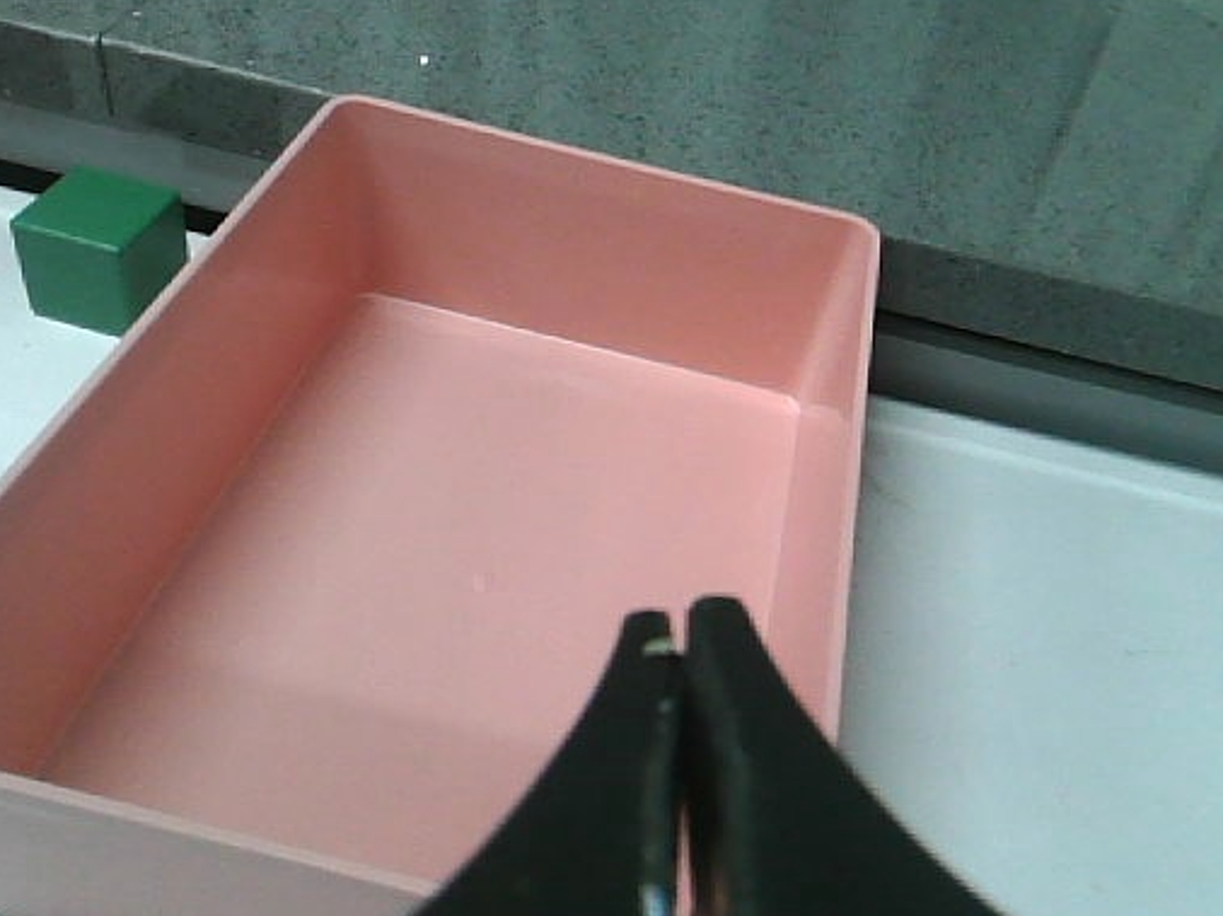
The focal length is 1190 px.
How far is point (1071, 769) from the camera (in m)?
0.441
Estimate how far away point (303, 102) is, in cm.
52.1
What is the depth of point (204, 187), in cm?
56.5
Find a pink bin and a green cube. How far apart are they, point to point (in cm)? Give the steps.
Pink bin: pixel (482, 392), depth ≈ 52.6 cm
Green cube: pixel (100, 240), depth ≈ 49.6 cm
Gap in the image plane ≈ 16.5 cm
Depth gap = 52.6 − 49.6 = 3.0 cm
Total distance = √(gap in the image plane² + depth gap²) = √(16.5² + 3.0²) = 16.8 cm
